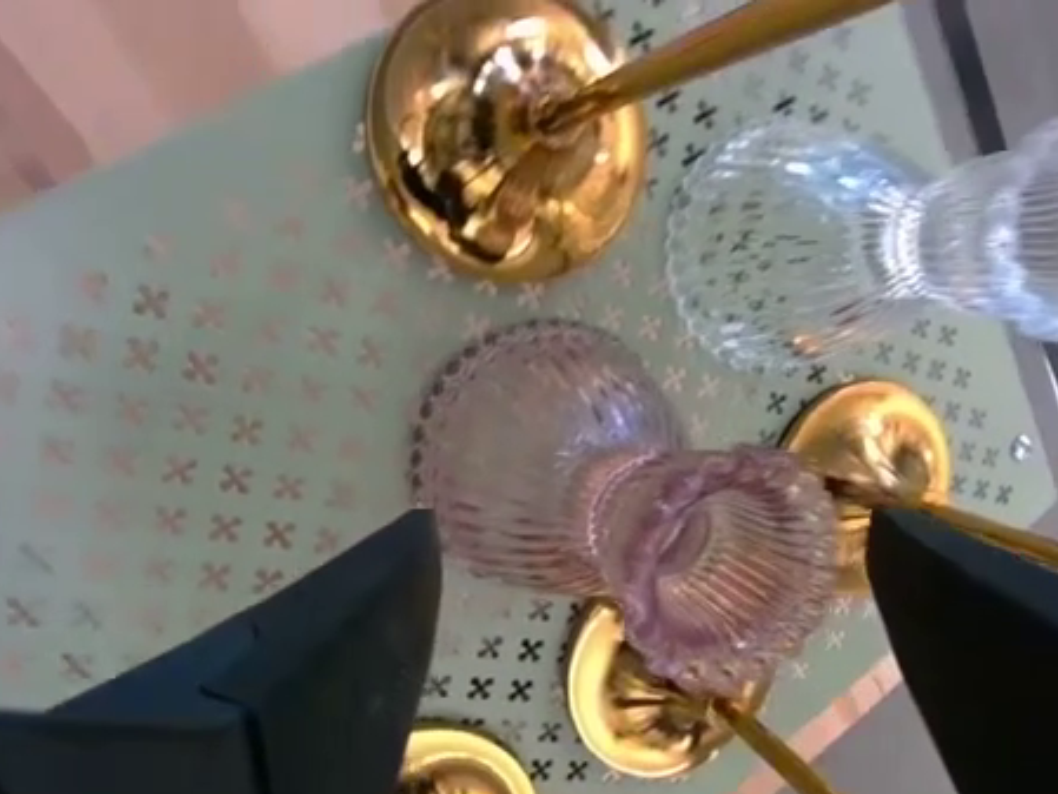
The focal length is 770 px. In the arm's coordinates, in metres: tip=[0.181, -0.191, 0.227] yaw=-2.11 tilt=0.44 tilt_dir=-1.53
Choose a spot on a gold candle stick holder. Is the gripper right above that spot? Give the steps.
Gold candle stick holder: at (503, 114)
Going straight down, the gripper lands at: (609, 510)
Error right in the image ≈ -0.007 m
Error up in the image ≈ 0.074 m
Image right, in the arm's axes = (cos(yaw), sin(yaw)) = (cos(-2.11), sin(-2.11)) = (-0.513, -0.858)
Image up, in the arm's axes = (-sin(yaw), cos(yaw)) = (0.858, -0.513)
Move = error right × image right + error up × image up = -0.007 × (-0.513, -0.858) + 0.074 × (0.858, -0.513) = (0.067, -0.032) m
Target = tip + move = (0.181, -0.191) + (0.067, -0.032) = (0.248, -0.223) m
Length of the move = √(0.067² + (-0.032)²) = 0.074 m
Lined up (within 0.02 m)? 0.074 ≥ 0.02, so no
